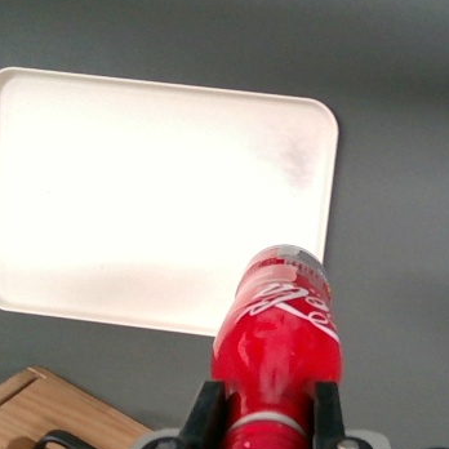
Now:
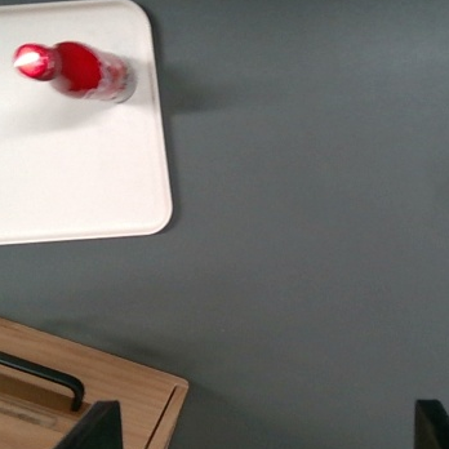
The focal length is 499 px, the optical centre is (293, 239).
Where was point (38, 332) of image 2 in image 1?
[135, 423]
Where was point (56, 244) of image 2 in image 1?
[178, 333]
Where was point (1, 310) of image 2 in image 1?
[100, 391]
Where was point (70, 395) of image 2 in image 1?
out of view
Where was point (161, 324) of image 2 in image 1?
hidden
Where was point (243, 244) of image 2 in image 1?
[378, 371]
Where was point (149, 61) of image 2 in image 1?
[325, 165]
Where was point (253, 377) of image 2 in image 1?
out of view
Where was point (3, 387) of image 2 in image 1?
out of view
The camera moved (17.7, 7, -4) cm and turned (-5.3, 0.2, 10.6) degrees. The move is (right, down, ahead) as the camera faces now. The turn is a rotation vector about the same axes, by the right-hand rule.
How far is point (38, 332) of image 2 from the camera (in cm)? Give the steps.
In image 1: (135, 423)
Lens distortion: small
With the camera's turn undone = (135, 423) rotated by (5.3, -0.2, -10.6) degrees = (169, 397)
Shift in x = 169 − 38 = 131 px
Pixels from centre = 169 − 293 = -124 px
Depth = (focal length × move right − pixels from centre × move ahead) ÷ shift = (499 × 17.7 − (-124) × (-4)) ÷ 131 = (8832.3 − 496) ÷ 131 = 8336.3 ÷ 131 = 63.6 cm
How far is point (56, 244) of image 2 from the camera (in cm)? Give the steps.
In image 1: (178, 333)
Lens distortion: small
With the camera's turn undone = (178, 333) rotated by (5.3, -0.2, -10.6) degrees = (193, 306)
Shift in x = 193 − 56 = 137 px
Pixels from centre = 193 − 293 = -100 px
Depth = (focal length × move right − pixels from centre × move ahead) ÷ shift = (499 × 17.7 − (-100) × (-4)) ÷ 137 = (8832.3 − 400) ÷ 137 = 8432.3 ÷ 137 = 61.5 cm
